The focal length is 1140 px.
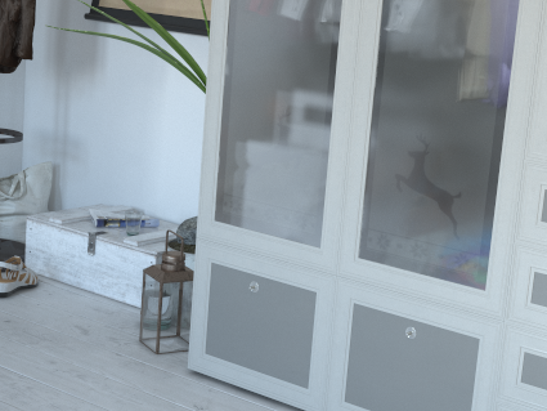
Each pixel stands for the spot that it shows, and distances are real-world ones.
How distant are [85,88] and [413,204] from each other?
1590 millimetres

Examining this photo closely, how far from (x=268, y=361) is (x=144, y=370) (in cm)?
40

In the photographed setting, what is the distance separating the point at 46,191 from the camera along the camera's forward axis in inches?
179

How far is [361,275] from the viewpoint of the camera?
2845 millimetres

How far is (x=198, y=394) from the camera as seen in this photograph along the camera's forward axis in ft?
10.2

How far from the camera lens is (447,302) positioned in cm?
270

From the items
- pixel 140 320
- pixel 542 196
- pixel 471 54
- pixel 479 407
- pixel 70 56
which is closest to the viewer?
pixel 542 196

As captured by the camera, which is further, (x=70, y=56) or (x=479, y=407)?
(x=70, y=56)

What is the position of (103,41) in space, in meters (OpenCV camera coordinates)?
(-0.64, -0.62, 4.38)

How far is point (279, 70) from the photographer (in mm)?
5935

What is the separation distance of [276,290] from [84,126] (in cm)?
173

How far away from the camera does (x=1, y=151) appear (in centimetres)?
466

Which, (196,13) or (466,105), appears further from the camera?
(466,105)

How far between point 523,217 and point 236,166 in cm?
312

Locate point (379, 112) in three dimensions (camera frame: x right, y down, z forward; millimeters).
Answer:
(531, -465, 5707)

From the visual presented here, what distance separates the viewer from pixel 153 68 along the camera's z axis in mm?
4233

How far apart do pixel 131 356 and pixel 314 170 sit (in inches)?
94.4

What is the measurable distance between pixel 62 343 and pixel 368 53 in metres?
1.34

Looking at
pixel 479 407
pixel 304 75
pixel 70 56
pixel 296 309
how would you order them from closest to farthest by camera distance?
pixel 479 407 < pixel 296 309 < pixel 70 56 < pixel 304 75

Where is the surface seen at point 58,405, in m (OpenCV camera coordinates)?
(-0.55, 0.51, 2.97)

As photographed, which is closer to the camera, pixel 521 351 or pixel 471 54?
pixel 521 351

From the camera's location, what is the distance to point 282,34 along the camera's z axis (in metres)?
5.48

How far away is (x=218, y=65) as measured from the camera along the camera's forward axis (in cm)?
306
